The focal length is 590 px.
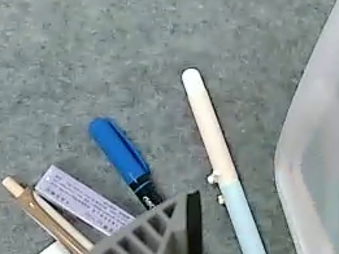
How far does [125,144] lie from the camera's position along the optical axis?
329 millimetres

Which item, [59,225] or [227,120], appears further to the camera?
[227,120]

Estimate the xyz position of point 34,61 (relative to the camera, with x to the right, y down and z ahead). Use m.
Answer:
(-0.076, -0.037, 0.342)

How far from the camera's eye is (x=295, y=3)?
1.259ft

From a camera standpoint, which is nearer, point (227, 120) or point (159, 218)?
point (159, 218)

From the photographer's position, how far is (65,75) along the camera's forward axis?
0.342m

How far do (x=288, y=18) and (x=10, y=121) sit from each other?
0.183 m

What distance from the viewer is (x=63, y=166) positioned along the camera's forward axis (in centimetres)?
32.6

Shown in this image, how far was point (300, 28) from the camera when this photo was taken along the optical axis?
0.378m

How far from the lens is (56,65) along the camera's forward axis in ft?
1.127

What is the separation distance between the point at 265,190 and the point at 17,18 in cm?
17.3

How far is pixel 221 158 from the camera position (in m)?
0.333

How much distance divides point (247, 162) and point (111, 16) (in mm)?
120

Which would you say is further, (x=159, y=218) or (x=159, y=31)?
(x=159, y=31)

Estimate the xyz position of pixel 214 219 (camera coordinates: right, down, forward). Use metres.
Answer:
(0.025, 0.052, 0.330)

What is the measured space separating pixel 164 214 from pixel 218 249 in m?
0.215

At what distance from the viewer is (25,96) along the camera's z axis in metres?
0.335
